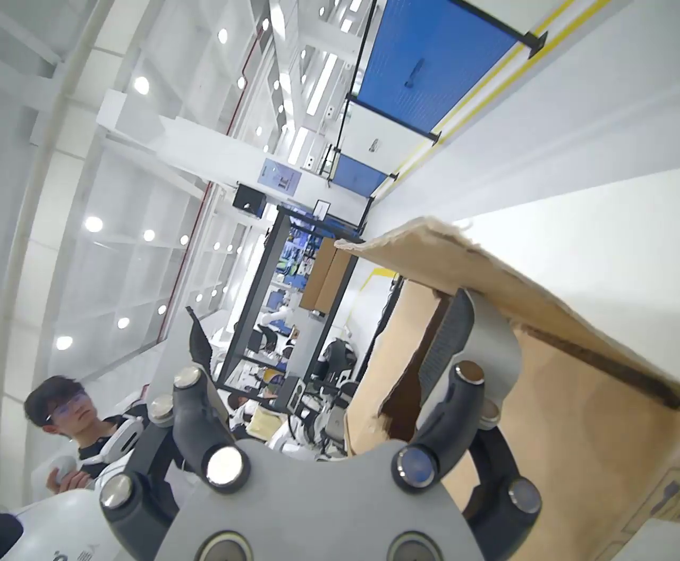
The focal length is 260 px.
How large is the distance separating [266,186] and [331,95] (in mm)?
3623

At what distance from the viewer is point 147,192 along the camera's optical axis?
4773mm

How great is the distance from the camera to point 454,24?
167.0 centimetres

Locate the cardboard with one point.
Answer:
[531,318]

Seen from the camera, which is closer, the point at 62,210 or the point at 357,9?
the point at 62,210

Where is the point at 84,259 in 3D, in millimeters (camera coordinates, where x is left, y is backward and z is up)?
(3972, -3946, 346)

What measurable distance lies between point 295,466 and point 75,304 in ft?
18.95

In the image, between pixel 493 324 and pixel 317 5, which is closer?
pixel 493 324

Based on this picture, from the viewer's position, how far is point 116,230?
14.501 feet

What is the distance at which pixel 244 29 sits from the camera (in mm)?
4650

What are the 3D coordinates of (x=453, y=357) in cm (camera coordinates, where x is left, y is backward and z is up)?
(-3.8, -7.9, -2.4)

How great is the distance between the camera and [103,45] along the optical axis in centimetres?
303.8

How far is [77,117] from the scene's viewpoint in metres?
3.27

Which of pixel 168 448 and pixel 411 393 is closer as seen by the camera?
pixel 168 448

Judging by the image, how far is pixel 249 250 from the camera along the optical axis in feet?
21.29

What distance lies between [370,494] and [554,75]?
7.545 feet

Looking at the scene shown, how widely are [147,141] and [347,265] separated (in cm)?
449.2

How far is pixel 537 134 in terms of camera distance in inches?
53.43
